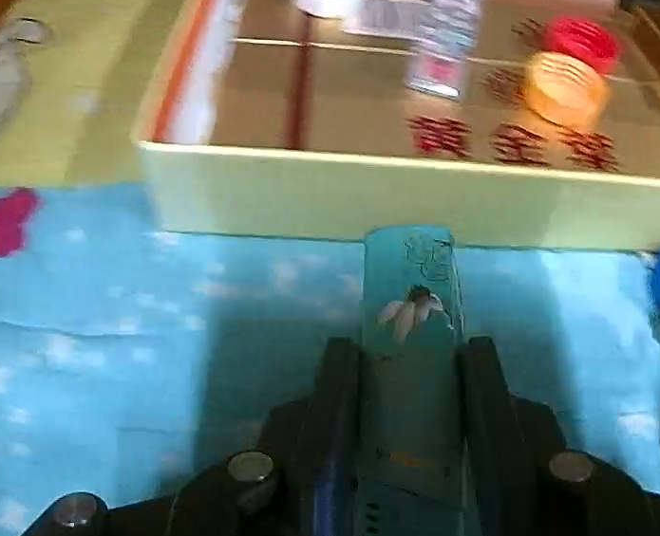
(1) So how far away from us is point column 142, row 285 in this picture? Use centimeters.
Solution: 14.9 cm
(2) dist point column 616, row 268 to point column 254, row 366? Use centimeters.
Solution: 10.9 cm
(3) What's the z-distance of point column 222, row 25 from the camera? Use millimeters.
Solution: 210 mm
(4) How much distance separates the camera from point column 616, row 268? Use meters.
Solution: 0.161 m
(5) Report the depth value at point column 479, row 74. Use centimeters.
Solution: 20.8 cm
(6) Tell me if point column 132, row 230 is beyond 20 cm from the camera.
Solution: no
